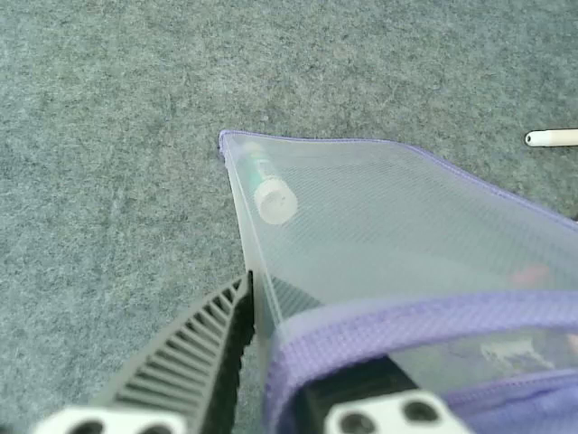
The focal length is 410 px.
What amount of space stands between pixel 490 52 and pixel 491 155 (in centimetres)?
8.6

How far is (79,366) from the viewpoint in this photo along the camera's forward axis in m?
0.234

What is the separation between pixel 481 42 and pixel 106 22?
280mm

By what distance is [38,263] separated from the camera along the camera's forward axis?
24.2 centimetres

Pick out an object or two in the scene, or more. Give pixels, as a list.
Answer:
- white-capped glue stick [271, 198]

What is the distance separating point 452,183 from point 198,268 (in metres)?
0.174

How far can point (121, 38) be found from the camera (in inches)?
10.98

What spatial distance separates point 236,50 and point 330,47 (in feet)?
0.227

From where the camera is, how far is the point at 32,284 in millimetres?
239

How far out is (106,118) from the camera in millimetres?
266

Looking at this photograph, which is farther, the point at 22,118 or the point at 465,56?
the point at 465,56

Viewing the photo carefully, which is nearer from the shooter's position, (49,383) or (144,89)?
(49,383)

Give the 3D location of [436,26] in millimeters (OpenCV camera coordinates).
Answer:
(116, -149, 320)

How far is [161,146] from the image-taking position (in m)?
0.268

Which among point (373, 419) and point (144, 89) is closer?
point (373, 419)

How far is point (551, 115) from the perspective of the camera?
0.318 metres

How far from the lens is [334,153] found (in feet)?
0.895

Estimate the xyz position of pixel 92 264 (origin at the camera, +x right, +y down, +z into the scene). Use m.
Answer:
(-0.117, 0.028, 0.246)
